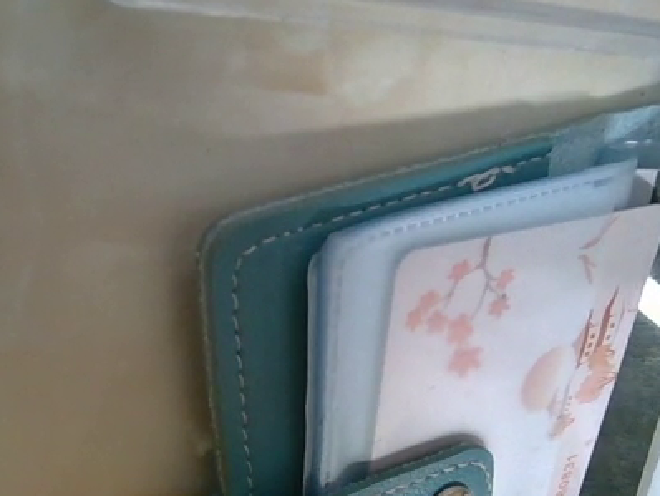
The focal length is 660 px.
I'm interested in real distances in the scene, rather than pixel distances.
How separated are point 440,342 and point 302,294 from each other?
2.4 cm

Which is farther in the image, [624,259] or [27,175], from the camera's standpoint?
[624,259]

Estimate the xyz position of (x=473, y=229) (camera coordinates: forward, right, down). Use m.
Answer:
(0.089, 0.019, -0.002)

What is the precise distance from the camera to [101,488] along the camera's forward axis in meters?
0.082

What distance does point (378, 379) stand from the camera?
0.291 feet

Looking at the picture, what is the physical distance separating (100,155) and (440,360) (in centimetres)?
5.5

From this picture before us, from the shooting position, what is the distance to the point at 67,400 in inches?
2.96

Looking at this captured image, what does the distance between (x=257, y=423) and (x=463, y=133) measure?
0.051m

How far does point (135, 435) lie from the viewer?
8.3cm

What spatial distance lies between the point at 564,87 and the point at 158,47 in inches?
2.64

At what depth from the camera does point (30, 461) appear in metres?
0.075

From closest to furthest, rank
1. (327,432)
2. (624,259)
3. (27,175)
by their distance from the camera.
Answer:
(27,175) < (327,432) < (624,259)

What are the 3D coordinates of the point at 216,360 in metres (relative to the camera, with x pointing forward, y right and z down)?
(0.078, -0.014, 0.014)

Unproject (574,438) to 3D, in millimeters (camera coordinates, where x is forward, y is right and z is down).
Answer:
(126, 46, 36)

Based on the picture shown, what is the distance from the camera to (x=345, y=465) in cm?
9.1

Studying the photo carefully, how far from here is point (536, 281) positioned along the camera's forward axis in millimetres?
101

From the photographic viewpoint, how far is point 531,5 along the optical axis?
0.321ft

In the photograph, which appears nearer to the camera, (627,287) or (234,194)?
(234,194)

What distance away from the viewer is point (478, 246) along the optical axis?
0.091m

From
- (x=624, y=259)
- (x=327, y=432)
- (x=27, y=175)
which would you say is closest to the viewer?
(x=27, y=175)

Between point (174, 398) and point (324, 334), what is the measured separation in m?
0.022

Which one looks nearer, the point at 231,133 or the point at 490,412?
the point at 231,133
